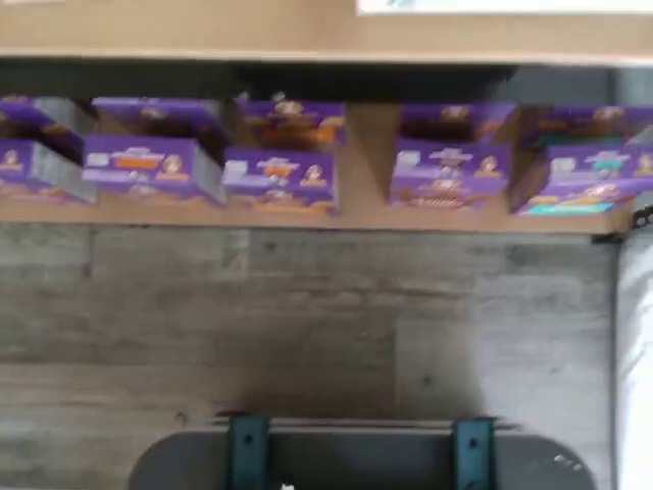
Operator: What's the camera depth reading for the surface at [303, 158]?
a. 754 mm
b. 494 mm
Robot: a
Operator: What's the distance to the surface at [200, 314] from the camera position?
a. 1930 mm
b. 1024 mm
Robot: b
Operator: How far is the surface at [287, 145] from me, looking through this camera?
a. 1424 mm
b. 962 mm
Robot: b
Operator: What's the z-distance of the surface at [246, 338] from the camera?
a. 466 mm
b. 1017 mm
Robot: b
